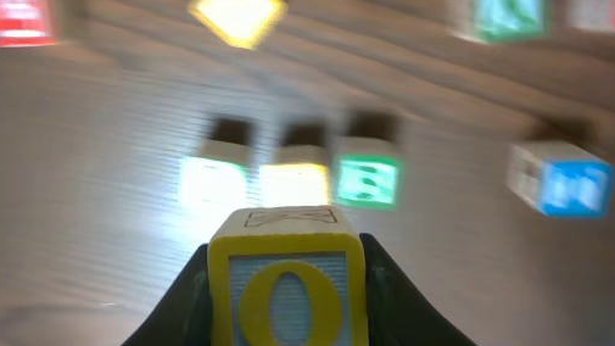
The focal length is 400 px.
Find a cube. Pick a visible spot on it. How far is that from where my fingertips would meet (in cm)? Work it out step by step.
Where the fingertips would meet: at (274, 272), depth ~ 9.5 cm
Cube: at (285, 251), depth ~ 7.8 cm
Forward = object depth - fingertip depth = 7.8 - 9.5 = -1.7 cm
Right of the fingertips ~ 0.2 cm
Down from the fingertips ~ -1.0 cm
Distance = sqrt(forward**2 + right**2 + down**2) = sqrt((-1.7)**2 + 0.2**2 + (-1.0)**2) = 2.0 cm
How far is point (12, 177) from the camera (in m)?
0.263
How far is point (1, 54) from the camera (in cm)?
23.9
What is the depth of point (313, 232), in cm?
7.9
